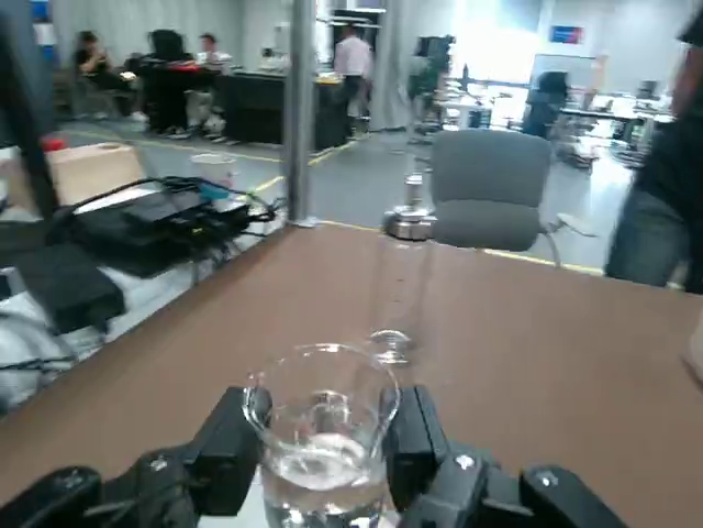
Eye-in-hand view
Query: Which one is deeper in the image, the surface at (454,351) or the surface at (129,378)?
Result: the surface at (454,351)
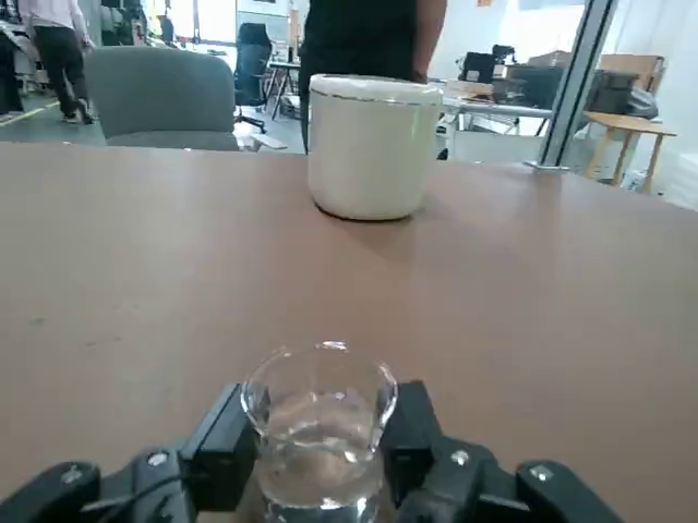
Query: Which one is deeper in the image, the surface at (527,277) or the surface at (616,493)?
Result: the surface at (527,277)
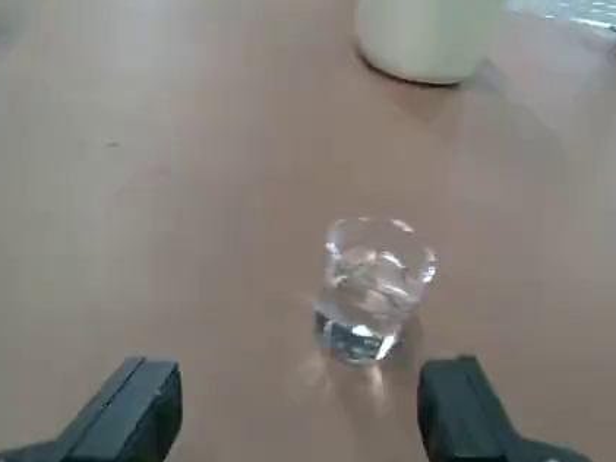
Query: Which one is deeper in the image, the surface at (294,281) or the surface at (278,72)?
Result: the surface at (278,72)
